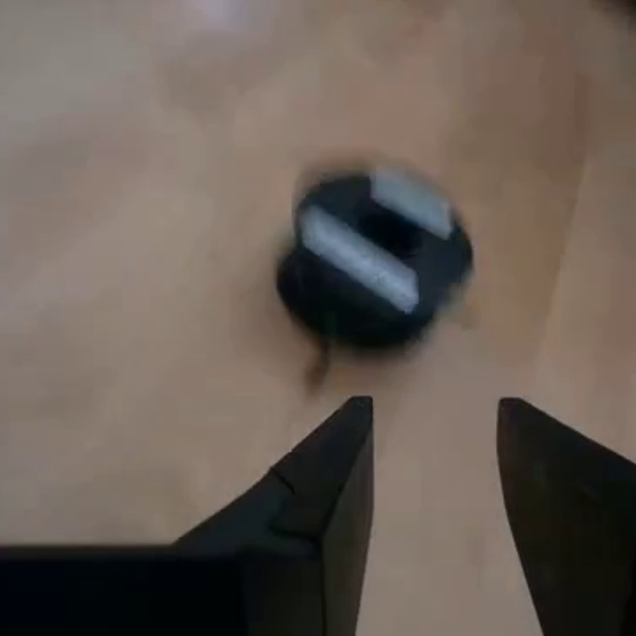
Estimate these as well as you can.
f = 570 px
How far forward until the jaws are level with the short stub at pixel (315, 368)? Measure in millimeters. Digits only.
84

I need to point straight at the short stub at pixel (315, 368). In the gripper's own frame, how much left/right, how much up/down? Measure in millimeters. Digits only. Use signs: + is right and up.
-33, -27

